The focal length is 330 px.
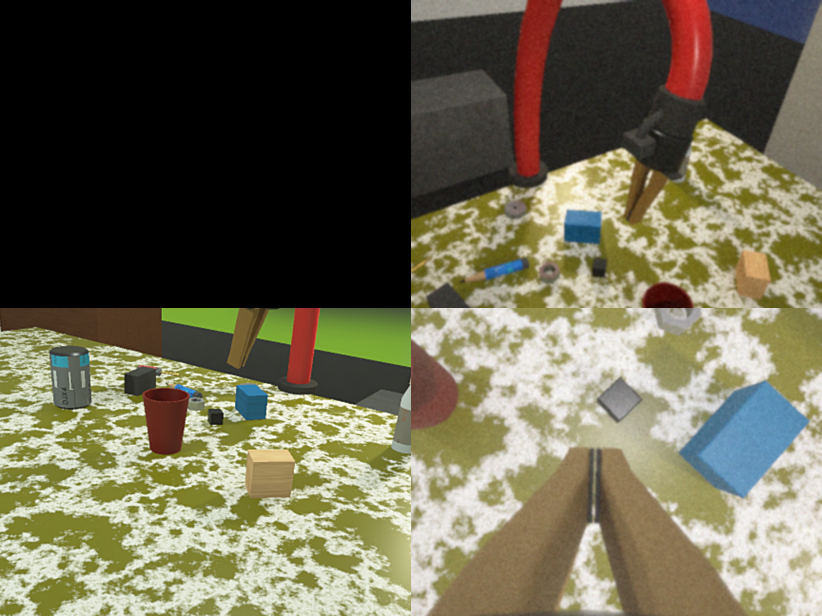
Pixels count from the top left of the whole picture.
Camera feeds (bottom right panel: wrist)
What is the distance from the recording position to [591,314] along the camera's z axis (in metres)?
0.259

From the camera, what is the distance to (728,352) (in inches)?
10.68

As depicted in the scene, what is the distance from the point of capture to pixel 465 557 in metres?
0.264

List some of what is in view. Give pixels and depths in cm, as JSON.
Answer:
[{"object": "cube", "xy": [619, 400], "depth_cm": 24.2}, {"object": "box", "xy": [744, 439], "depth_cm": 22.6}]

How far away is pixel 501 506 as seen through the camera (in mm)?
264

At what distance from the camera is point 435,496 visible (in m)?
0.258

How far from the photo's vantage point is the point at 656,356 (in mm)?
266

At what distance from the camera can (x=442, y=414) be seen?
235 millimetres
